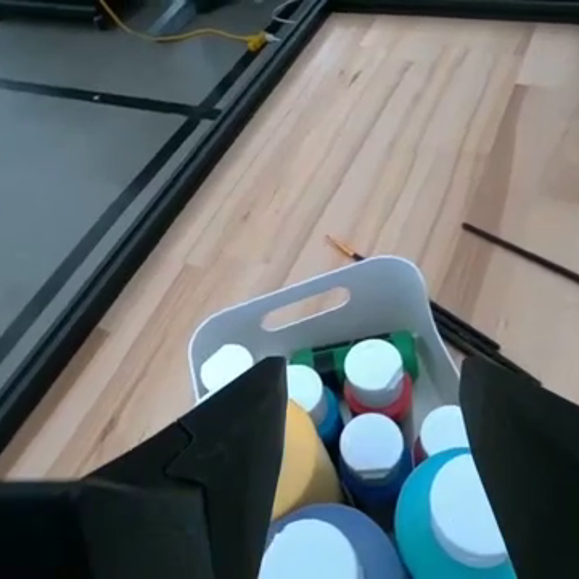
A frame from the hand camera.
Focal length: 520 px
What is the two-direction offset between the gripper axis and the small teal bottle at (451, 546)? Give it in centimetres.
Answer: 2.3 cm to the right and 5.6 cm down
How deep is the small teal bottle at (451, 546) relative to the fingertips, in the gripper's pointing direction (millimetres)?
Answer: 12 mm
